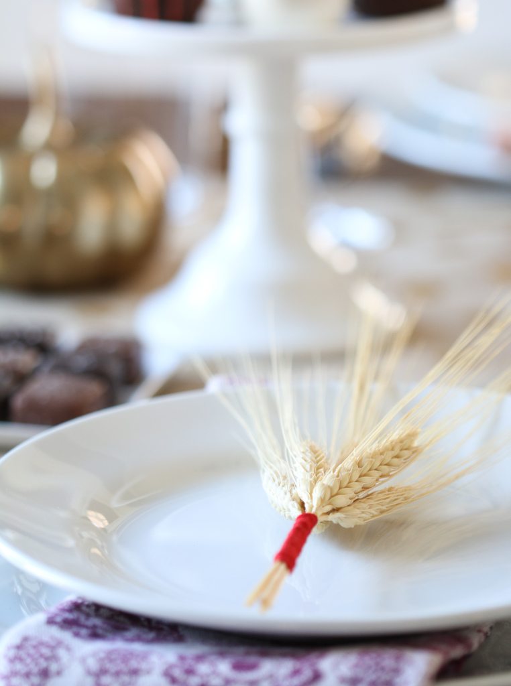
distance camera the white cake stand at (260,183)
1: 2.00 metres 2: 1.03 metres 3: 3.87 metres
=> 2
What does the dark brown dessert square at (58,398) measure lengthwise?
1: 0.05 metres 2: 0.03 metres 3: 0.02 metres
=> 1
